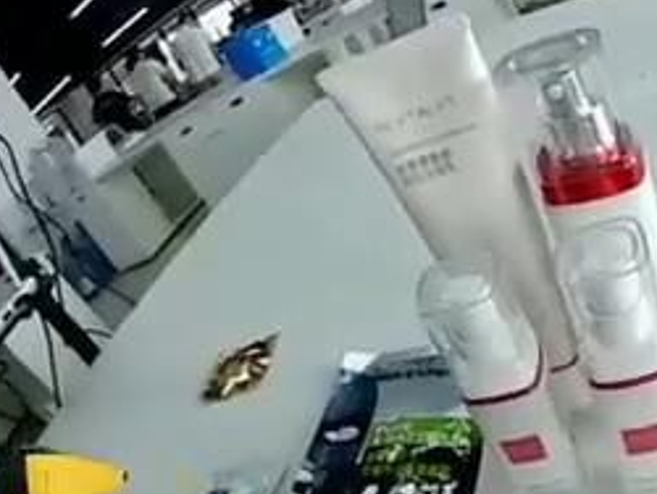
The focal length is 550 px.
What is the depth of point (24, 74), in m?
4.482
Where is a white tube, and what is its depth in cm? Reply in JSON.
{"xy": [416, 98], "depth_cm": 18.0}
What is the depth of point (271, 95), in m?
2.597
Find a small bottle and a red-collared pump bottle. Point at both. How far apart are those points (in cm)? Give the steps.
Small bottle: pixel (476, 321), depth ≈ 16.2 cm
Red-collared pump bottle: pixel (592, 172), depth ≈ 16.1 cm
Offset in the image plane ≈ 6.3 cm
Depth offset = 16.2 − 16.1 = 0.1 cm
Straight-line distance = √(offset in the image plane² + depth offset²) = √(6.3² + 0.1²) = 6.3 cm
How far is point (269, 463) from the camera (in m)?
0.341
